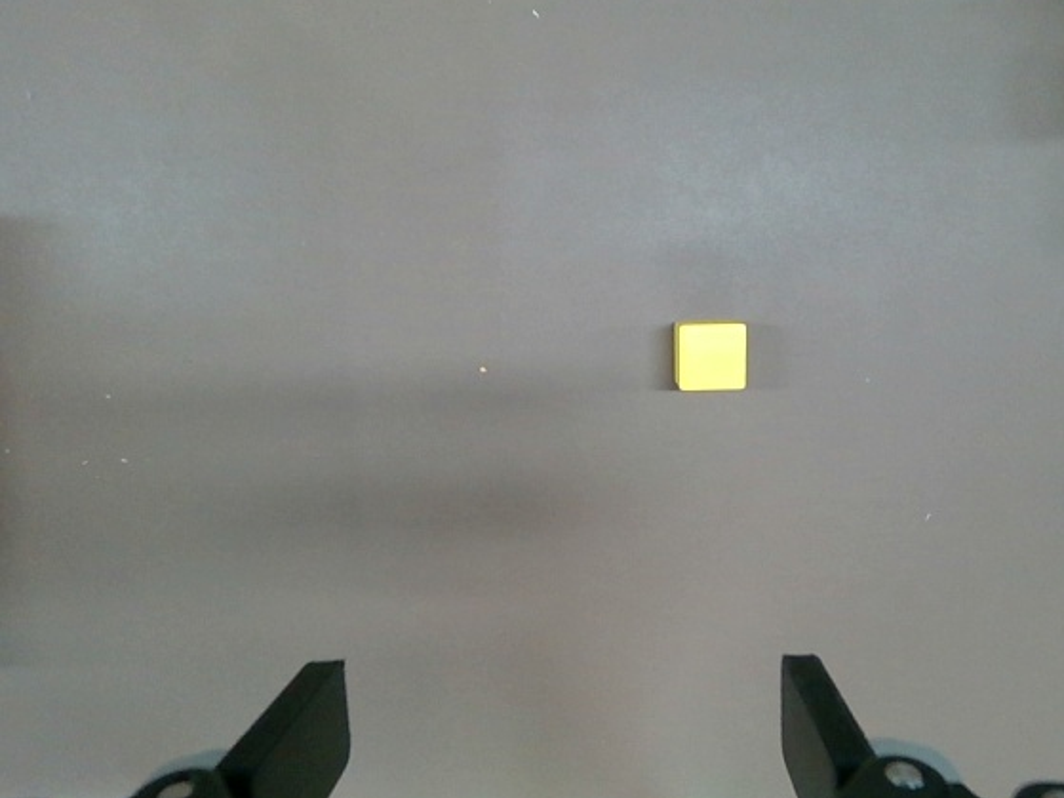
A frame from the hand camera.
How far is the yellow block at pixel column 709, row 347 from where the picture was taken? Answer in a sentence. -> The yellow block at pixel column 709, row 347 is at a depth of 55.0 cm.
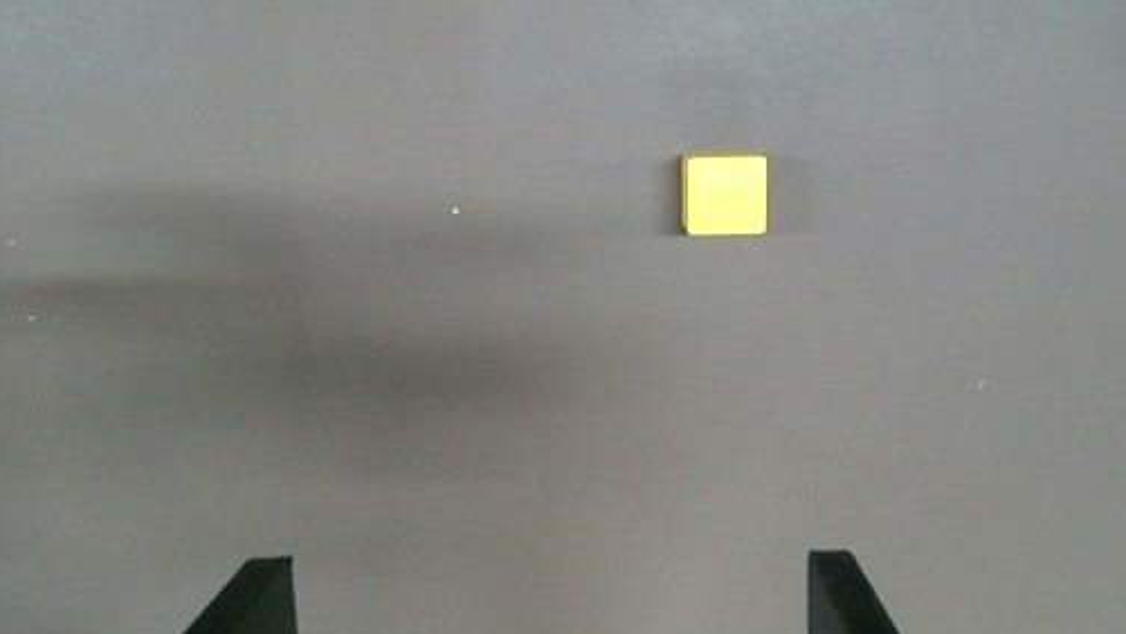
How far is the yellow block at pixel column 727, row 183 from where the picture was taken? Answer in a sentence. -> The yellow block at pixel column 727, row 183 is at a depth of 54.8 cm.
